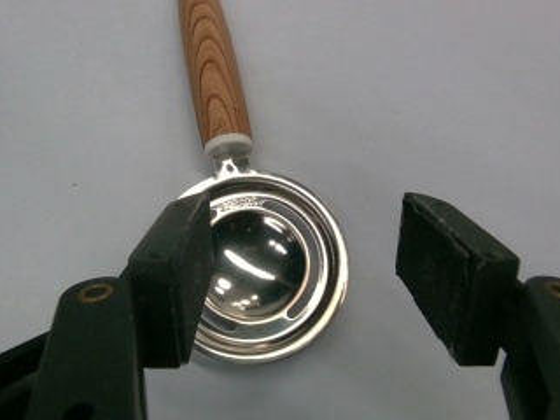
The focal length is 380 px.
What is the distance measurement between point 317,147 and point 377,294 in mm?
70

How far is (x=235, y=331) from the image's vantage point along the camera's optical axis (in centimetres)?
13.9

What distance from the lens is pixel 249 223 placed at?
152mm

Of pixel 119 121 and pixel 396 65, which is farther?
pixel 396 65

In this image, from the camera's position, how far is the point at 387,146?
0.178m

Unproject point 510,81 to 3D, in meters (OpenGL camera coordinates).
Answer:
(0.121, 0.068, -0.198)

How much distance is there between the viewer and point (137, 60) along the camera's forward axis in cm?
18.7

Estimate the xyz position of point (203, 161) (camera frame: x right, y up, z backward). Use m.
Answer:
(-0.033, 0.021, -0.168)

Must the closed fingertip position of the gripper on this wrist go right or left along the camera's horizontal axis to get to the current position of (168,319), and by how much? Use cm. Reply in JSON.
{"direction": "left", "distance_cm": 3.1}

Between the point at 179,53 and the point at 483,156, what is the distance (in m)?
0.157

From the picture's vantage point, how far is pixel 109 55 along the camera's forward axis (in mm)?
187

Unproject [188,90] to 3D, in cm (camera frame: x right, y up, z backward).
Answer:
(-4.4, 5.7, -18.2)

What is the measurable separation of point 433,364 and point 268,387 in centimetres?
6.3

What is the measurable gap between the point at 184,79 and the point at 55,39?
6.9cm

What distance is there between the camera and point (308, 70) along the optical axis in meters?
0.191

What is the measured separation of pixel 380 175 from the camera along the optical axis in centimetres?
17.2

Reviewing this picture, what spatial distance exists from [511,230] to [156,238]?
15.6cm

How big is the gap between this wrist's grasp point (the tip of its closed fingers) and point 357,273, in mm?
51

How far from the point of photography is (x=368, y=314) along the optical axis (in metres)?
0.149

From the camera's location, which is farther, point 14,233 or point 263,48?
point 263,48

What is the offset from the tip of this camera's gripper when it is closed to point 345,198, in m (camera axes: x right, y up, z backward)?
(0.019, 0.011, -0.054)

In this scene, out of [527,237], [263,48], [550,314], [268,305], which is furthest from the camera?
[263,48]

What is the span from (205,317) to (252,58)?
0.128m

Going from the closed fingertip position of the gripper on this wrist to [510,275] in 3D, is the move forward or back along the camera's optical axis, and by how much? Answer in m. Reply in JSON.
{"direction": "back", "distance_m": 0.042}

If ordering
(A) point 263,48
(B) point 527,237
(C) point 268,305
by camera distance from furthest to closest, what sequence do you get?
(A) point 263,48
(B) point 527,237
(C) point 268,305

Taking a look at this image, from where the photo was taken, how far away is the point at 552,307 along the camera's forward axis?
6.3 centimetres

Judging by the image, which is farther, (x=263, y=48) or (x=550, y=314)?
(x=263, y=48)
